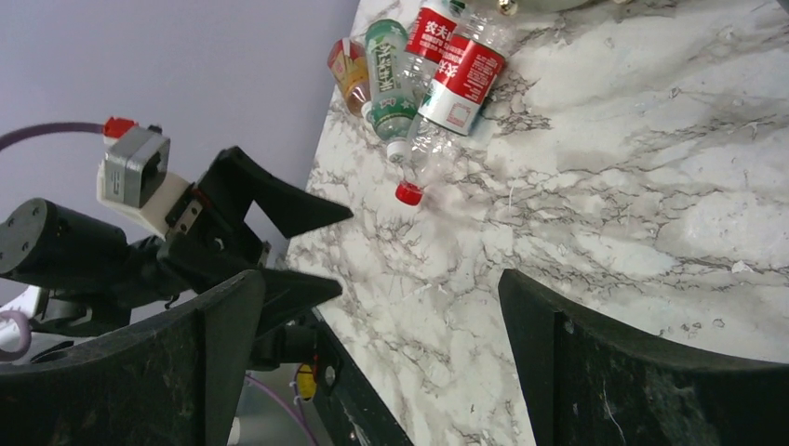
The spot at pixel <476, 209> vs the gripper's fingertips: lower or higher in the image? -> In the image, the spot at pixel <476, 209> appears higher than the gripper's fingertips.
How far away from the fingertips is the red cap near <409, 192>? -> Something like 13.3 inches.
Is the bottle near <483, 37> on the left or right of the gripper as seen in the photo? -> That's right.
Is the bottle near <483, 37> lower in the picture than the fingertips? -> No.
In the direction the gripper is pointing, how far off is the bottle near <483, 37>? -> The bottle near <483, 37>: 13.2 inches.
